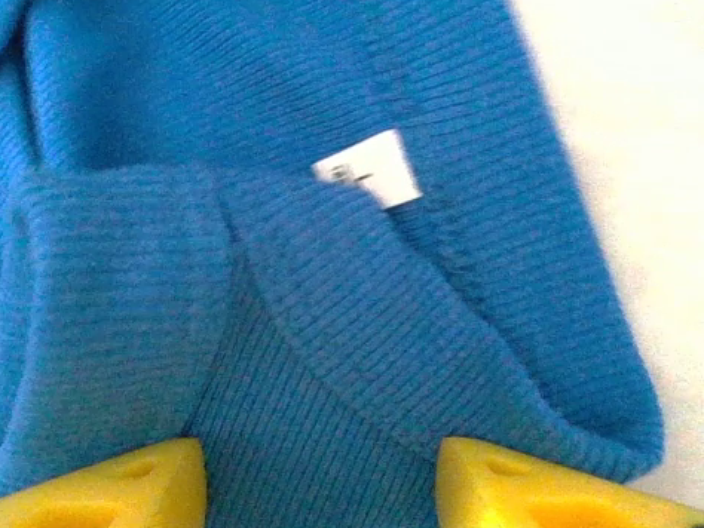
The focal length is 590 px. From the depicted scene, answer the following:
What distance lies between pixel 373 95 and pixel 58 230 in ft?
0.161

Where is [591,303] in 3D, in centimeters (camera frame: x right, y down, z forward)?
(3.4, 0.6, 8.5)

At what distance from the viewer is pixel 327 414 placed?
0.279 feet

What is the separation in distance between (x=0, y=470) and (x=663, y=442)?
0.089 m

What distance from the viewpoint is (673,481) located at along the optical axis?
89mm

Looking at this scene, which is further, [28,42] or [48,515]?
[28,42]

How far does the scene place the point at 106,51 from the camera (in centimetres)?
9.4

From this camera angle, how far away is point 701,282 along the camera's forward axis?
86mm

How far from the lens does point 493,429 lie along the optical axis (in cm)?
8.4

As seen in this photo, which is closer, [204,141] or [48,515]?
[48,515]

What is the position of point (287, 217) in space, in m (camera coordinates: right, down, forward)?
(-0.009, -0.007, 0.083)

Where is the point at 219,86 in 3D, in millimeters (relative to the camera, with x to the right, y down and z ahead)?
(-22, -29, 93)

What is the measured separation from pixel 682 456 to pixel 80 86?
109mm

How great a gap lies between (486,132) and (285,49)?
0.111ft

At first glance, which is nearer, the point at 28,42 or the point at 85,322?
the point at 85,322

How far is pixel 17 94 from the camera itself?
3.91 inches

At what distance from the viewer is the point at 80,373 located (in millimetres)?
71

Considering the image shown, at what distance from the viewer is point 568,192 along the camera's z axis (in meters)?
0.085

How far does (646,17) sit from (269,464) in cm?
8.4

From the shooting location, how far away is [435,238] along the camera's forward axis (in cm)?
8.8

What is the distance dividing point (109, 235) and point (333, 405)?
39mm
